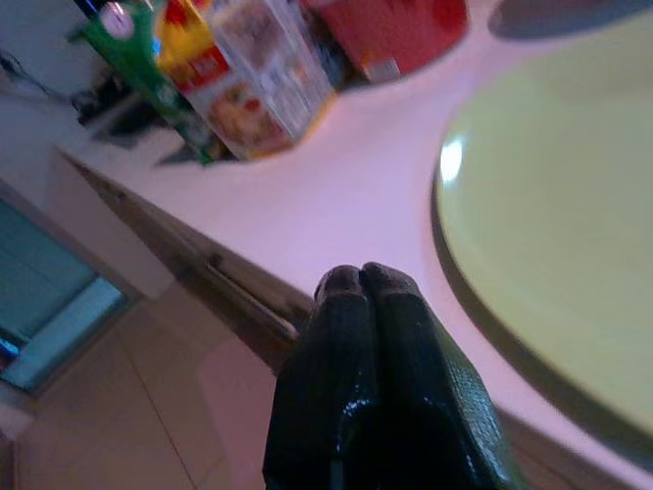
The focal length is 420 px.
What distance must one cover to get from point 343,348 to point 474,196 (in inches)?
5.52

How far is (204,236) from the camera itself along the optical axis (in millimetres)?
351

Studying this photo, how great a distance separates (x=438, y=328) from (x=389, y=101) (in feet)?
0.99

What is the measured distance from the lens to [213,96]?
0.35m

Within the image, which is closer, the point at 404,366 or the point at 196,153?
the point at 404,366

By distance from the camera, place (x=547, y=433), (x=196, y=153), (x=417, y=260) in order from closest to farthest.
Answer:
(x=547, y=433)
(x=417, y=260)
(x=196, y=153)

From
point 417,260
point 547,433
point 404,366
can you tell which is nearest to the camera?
point 404,366

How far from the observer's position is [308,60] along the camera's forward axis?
37.2 centimetres

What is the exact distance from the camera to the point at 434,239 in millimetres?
202

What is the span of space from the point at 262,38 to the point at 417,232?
0.734 feet

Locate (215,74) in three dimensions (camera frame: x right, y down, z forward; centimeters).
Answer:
(-9.1, -13.8, 33.0)

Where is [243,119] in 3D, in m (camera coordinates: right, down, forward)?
(-0.075, -0.110, 0.360)

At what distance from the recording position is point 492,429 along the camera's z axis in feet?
0.20

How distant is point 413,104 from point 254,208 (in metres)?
0.15

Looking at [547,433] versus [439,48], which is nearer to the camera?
[547,433]

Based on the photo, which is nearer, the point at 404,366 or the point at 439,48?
the point at 404,366

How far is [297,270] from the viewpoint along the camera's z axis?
245 millimetres

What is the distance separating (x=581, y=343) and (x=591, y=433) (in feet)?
0.09

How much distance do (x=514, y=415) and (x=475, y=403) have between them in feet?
0.28

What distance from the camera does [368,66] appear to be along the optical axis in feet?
1.19

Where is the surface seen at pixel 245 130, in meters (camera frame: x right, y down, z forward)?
(-0.075, -0.104, 0.367)

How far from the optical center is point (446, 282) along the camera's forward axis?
18.2 centimetres

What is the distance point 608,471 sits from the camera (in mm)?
114
